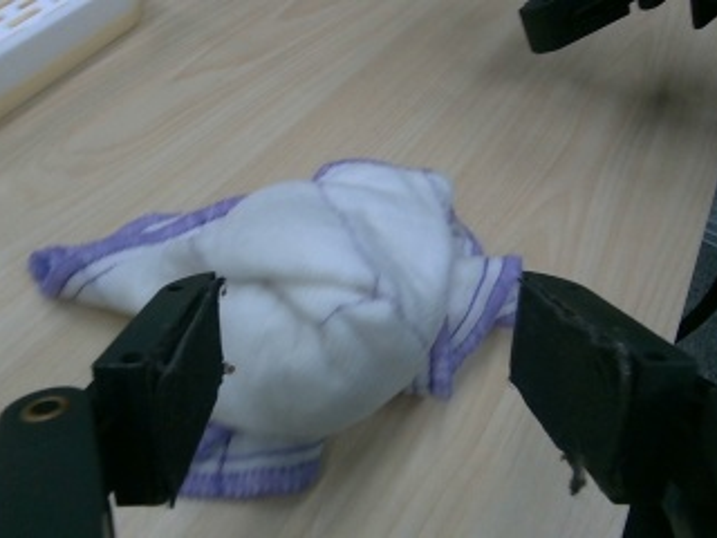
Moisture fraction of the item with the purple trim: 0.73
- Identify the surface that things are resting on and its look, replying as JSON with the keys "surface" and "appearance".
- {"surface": "tabletop", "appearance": "light wood grain"}
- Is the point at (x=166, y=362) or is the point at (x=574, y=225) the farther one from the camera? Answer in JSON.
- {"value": "point at (x=574, y=225)"}
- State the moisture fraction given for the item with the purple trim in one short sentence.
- The moisture fraction of the item with the purple trim is 0.73.
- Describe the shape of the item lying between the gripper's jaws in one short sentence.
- It is a crumpled, irregular heap with a pointed end sticking out to the left.
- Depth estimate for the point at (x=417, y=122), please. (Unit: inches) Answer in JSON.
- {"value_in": 10.0}
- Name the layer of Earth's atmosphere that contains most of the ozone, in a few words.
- The stratosphere
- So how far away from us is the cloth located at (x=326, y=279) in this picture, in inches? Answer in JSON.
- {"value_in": 5.0}
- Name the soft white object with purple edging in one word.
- Cloth
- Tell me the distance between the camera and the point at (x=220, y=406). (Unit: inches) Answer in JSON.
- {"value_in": 5.4}
